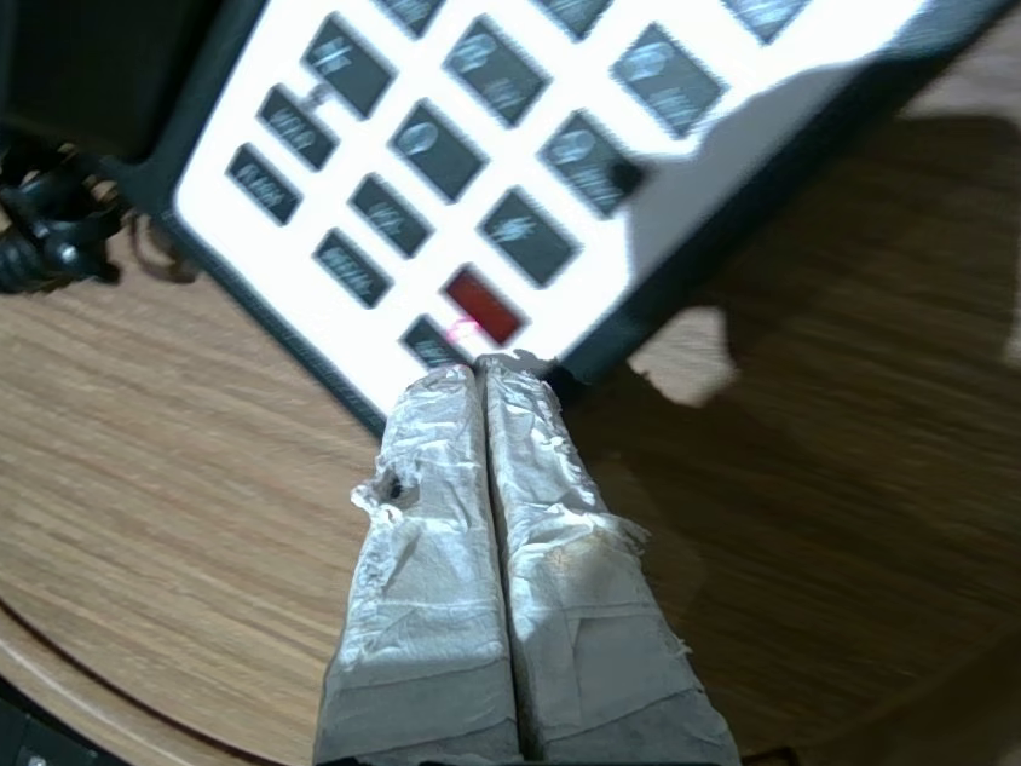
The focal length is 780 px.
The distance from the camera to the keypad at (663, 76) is 10.5 centimeters.
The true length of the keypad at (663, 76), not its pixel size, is 1.3 centimeters.
